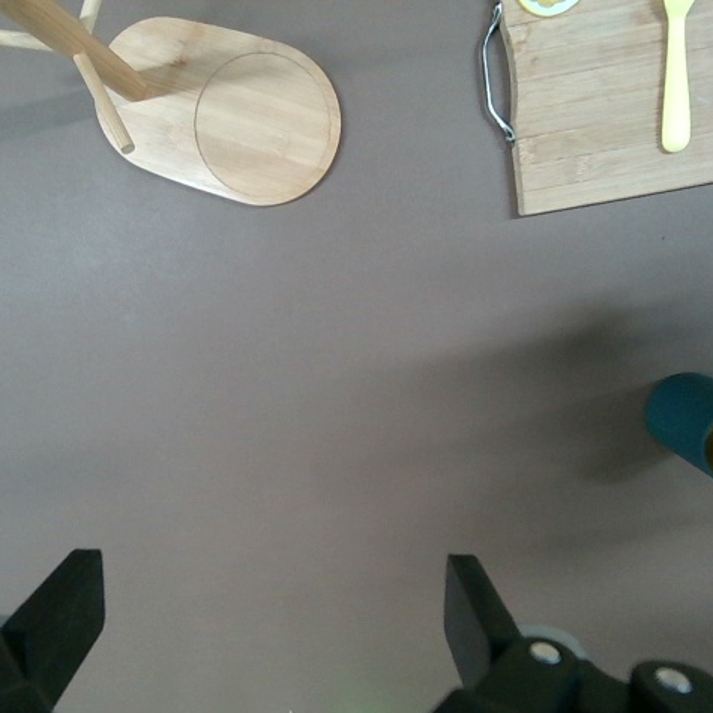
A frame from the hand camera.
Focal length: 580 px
**Question:** Looking down from my wrist, is the rack @ (230,128) off to my left? Reply YES or NO.
**Answer:** YES.

**Question:** Moving forward 600 millimetres along where it's aimed, does the hand stay short of the rack @ (230,128)? Reply YES or NO.
**Answer:** NO.

**Question:** To point directly at the rack @ (230,128), which way does the arm need to shift in the wrist camera view, upward or downward?
**Answer:** Up.

